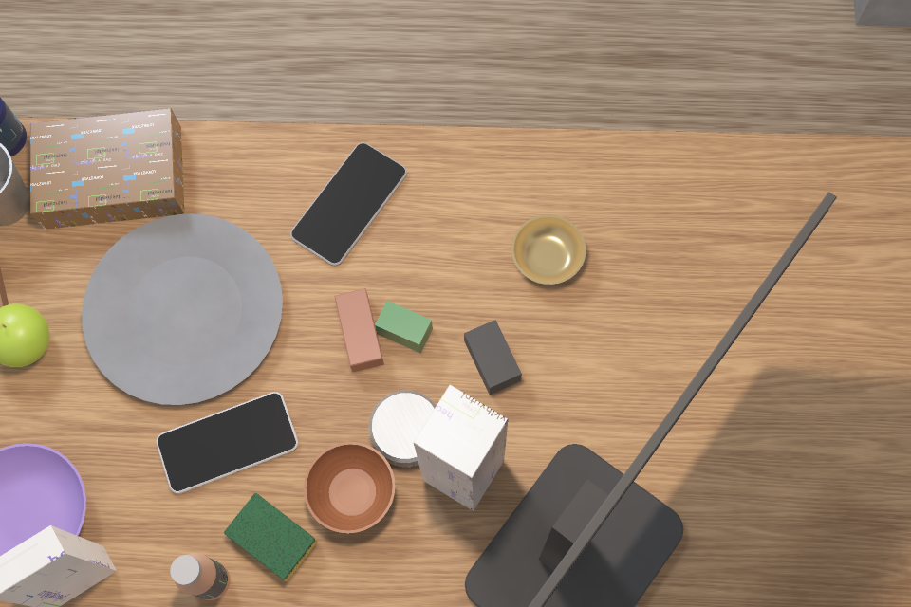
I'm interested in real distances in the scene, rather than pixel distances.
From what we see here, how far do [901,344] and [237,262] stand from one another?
0.805 m

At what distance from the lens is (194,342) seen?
143.0 centimetres

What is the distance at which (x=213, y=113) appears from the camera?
2463 mm

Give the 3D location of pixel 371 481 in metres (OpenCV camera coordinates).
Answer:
(-0.097, 0.206, 1.373)

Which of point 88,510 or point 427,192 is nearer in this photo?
point 88,510

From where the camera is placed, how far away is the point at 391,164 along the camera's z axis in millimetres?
1494

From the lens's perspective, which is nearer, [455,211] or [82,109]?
[455,211]

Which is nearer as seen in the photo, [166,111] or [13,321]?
[13,321]

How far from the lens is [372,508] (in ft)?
4.462

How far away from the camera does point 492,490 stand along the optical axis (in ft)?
4.498

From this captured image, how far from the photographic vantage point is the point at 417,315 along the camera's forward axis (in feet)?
4.595

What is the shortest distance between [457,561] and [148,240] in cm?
54.3

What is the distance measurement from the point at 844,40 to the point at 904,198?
1.126 metres

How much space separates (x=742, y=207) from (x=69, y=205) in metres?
0.824

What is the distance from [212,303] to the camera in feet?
4.741

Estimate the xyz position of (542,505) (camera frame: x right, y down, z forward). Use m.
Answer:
(0.099, 0.230, 1.355)

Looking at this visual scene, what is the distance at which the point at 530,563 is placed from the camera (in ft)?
4.378
